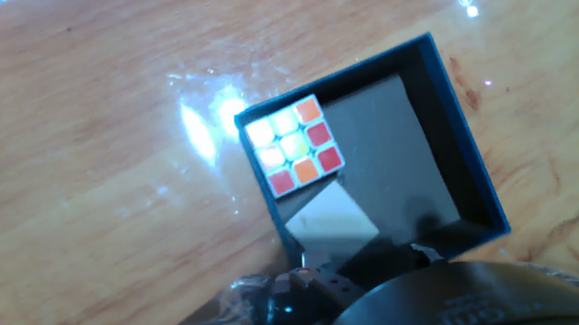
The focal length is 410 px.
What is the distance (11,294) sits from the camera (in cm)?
32.8

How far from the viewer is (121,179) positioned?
0.34 metres

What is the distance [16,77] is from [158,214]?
157 millimetres

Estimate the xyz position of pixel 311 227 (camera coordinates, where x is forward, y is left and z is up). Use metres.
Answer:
(0.294, -0.015, -0.046)

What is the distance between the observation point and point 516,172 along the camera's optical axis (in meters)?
0.37

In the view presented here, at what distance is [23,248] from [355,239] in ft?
0.85

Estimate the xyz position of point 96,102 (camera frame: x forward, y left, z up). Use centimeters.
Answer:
(34.1, 15.6, 4.9)

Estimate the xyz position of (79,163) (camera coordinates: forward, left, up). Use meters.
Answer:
(0.337, 0.168, -0.001)

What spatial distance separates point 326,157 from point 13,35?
27.1 cm

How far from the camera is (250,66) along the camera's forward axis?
354 mm

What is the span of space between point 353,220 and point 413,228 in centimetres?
8.5

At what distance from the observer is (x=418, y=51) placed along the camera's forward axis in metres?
0.31

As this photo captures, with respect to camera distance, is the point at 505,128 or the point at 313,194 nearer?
the point at 313,194

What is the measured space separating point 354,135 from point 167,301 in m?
0.21

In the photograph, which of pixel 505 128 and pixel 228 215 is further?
pixel 505 128

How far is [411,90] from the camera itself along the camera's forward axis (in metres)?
0.35

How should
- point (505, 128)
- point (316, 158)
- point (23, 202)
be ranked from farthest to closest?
point (505, 128)
point (23, 202)
point (316, 158)

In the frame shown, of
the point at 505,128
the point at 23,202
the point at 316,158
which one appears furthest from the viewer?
the point at 505,128

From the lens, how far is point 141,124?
0.34 metres

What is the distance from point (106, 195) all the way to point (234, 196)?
102mm

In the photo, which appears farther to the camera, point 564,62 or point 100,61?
point 564,62

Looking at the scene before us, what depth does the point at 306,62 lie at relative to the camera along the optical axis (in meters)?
0.36

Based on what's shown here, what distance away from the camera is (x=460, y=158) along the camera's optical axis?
1.029 feet
